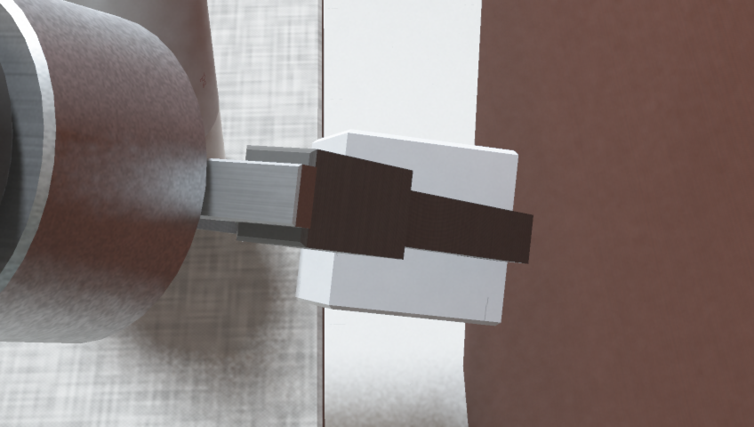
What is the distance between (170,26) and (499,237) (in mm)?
218

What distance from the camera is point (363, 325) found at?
1.469 meters

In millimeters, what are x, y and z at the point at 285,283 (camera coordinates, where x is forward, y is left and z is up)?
(599, 38, -29)

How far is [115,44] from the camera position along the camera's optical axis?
0.931ft

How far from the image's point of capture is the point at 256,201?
0.287 m

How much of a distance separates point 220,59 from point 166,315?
16.1 centimetres

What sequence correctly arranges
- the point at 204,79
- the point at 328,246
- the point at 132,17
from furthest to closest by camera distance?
1. the point at 204,79
2. the point at 132,17
3. the point at 328,246

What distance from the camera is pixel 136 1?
0.532 metres

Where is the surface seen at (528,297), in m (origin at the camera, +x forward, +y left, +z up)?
(0.846, -0.088, -0.049)

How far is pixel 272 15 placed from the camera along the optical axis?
0.722 metres

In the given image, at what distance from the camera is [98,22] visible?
0.287 meters

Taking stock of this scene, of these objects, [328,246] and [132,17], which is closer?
[328,246]

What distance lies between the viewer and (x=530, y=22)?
0.801m

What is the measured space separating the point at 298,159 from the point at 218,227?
0.411 feet

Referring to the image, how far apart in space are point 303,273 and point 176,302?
0.567ft

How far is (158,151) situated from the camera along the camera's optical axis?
0.281m

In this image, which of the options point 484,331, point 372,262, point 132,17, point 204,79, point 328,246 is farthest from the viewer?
point 484,331

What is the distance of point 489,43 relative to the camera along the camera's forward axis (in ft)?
3.450

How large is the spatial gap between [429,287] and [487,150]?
4.2 cm

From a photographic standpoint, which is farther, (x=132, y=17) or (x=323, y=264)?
(x=132, y=17)

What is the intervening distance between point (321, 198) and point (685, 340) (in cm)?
18.2

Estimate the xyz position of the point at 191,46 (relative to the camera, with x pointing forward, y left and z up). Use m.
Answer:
(0.567, 0.072, 0.065)
